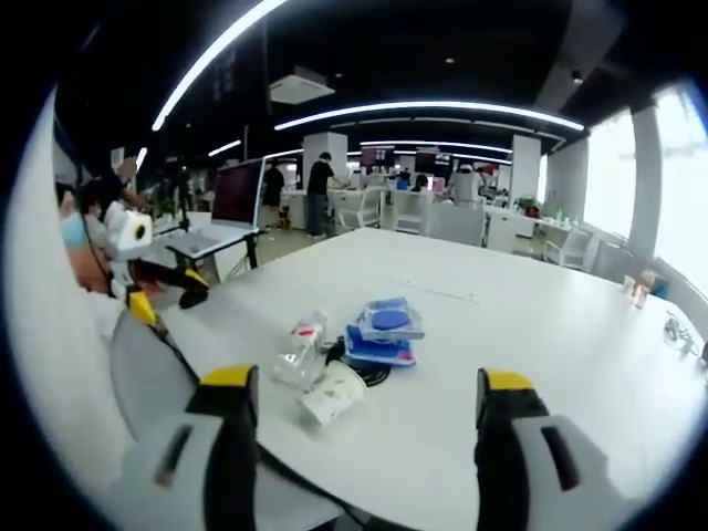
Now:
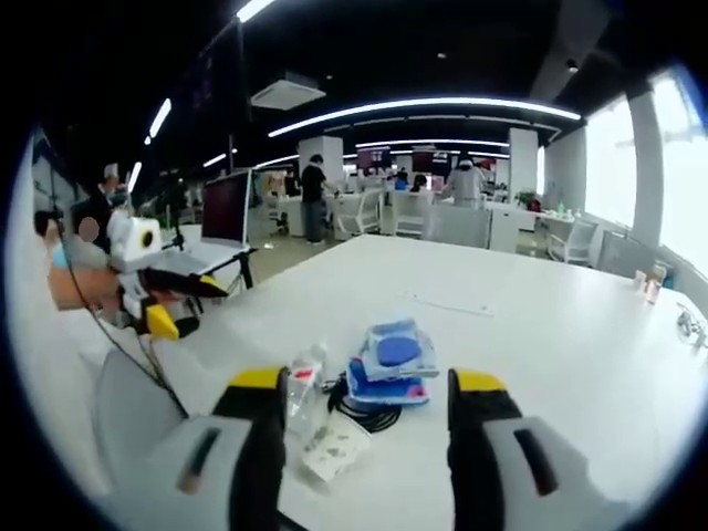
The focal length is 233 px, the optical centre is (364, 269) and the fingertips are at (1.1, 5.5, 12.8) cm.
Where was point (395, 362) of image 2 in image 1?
[387, 326]
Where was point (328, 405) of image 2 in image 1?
[325, 361]
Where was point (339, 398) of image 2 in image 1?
[335, 357]
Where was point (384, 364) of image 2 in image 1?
[377, 328]
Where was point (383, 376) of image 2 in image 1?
[376, 336]
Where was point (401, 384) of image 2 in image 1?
[391, 347]
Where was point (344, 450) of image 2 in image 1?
[340, 394]
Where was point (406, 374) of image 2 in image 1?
[396, 334]
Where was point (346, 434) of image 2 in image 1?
[343, 378]
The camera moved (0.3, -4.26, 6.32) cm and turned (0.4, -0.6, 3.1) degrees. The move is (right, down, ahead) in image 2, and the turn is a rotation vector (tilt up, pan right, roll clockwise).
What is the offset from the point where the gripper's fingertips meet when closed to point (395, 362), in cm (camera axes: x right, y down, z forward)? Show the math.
Match in image 1: (387, 326)
Lens distortion: too large to triangulate
Estimated depth: about 34.3 cm
Right of the camera: about 4.9 cm
Down from the camera: about 14.7 cm
From the fingertips = (right, down, depth) - fingertips = (4.9, 14.7, 34.3) - (1.1, 5.5, 12.8) = (3.8, 9.2, 21.5) cm
Between the fingers? no
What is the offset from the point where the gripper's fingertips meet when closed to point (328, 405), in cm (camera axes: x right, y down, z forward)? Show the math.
Match in image 1: (325, 361)
Lens distortion: too large to triangulate
Estimated depth: about 31.2 cm
Right of the camera: about -5.6 cm
Down from the camera: about 21.1 cm
From the fingertips = (right, down, depth) - fingertips = (-5.6, 21.1, 31.2) - (1.1, 5.5, 12.8) = (-6.7, 15.6, 18.4) cm
Between the fingers? no
